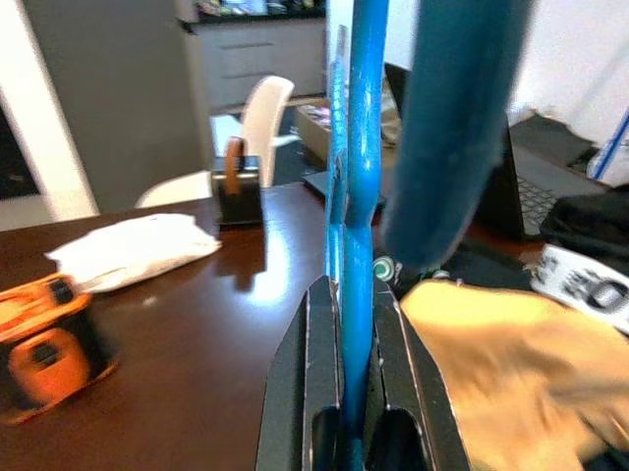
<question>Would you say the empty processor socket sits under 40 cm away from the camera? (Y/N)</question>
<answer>not in the image</answer>
<question>depth check: the point at (509, 333) beyond the orange tape measure? (Y/N)</question>
<answer>N</answer>
